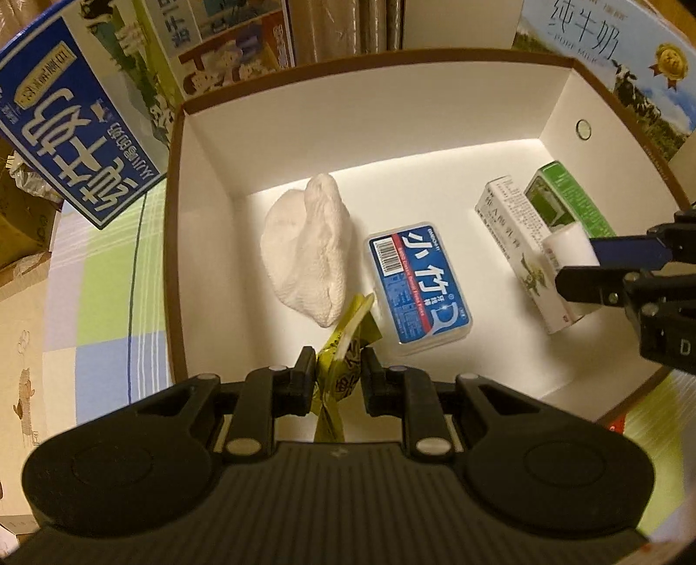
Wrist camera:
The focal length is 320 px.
From the camera's viewpoint, the closer of the point at (526, 197) and the point at (303, 14) is the point at (526, 197).
The scene depth at the point at (546, 348) is 0.211 metres.
Relative to the point at (259, 93), the point at (540, 186) is further back by 0.030 metres.
Of the two, the point at (339, 370) and the point at (183, 53), the one nearest the camera is the point at (339, 370).
